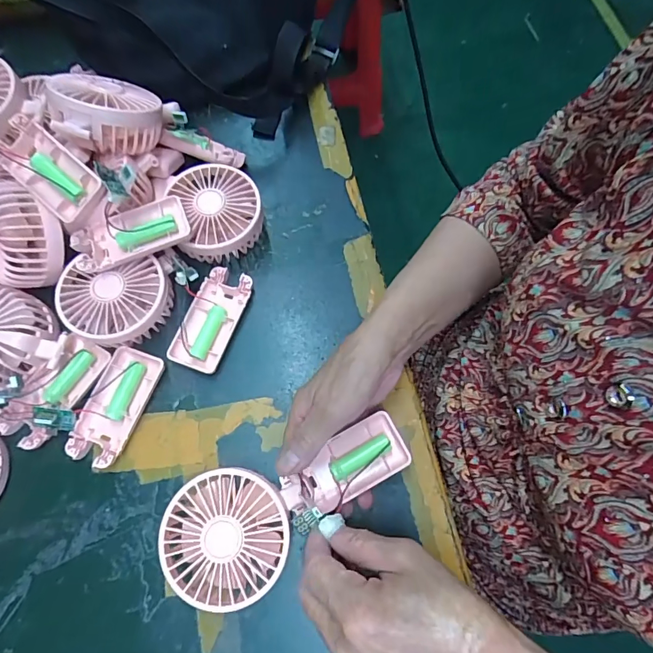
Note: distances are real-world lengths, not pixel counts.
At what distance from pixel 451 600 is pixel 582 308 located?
17.5 cm

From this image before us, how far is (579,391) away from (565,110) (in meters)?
0.21

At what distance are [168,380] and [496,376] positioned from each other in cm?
27.0

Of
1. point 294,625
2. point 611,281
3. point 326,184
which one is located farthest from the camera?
point 326,184

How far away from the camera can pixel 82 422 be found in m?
0.34

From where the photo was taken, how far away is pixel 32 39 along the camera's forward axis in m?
0.49

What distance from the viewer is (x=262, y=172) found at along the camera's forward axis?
0.45 metres

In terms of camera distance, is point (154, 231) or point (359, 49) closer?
point (154, 231)

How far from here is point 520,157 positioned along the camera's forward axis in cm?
34.9

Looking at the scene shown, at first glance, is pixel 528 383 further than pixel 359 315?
No

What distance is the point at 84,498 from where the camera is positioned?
33.4cm

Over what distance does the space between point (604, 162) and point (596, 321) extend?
0.331 ft

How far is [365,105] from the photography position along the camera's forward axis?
1.36 m

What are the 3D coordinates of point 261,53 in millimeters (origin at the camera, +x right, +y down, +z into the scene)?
(-71, -296, 461)

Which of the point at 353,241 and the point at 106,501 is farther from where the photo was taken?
the point at 353,241

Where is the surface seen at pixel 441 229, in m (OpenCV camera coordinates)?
(0.093, -0.079, 0.346)

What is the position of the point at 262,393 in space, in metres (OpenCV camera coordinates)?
(-0.055, 0.058, 0.365)

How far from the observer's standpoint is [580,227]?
26.3 centimetres

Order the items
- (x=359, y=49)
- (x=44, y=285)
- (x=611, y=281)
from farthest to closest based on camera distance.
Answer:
(x=359, y=49), (x=44, y=285), (x=611, y=281)

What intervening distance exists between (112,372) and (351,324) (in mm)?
209

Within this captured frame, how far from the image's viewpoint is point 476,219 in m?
0.34

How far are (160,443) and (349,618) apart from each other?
20.8 cm

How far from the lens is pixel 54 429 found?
1.100 feet
